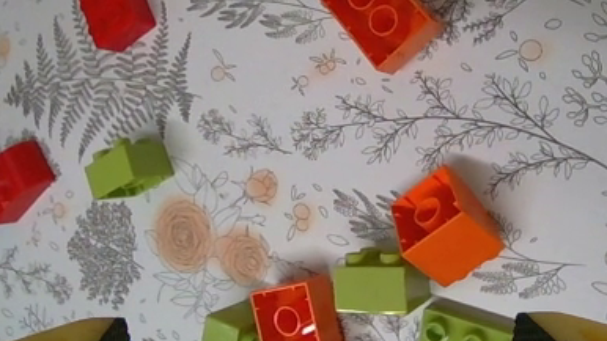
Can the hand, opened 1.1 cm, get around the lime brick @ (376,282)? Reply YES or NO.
NO.
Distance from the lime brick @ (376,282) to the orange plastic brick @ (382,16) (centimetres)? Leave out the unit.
11.2
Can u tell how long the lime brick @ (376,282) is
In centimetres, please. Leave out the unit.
4.0
